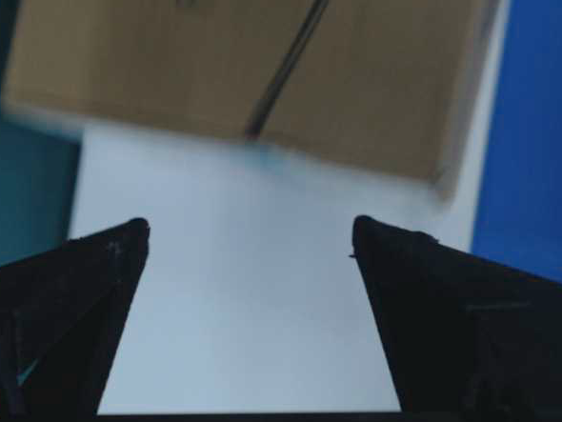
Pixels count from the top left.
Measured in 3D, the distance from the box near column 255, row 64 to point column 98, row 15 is 7.9 cm.
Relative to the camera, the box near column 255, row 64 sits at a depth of 25.7 cm.
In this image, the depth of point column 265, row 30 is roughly 25.0 cm.
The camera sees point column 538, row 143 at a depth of 32.2 cm.
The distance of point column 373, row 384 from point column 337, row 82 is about 17.3 cm.
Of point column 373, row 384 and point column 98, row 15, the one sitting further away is point column 373, row 384.
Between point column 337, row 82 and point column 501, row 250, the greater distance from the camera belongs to point column 501, row 250.
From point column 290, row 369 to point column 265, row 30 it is 18.7 cm.
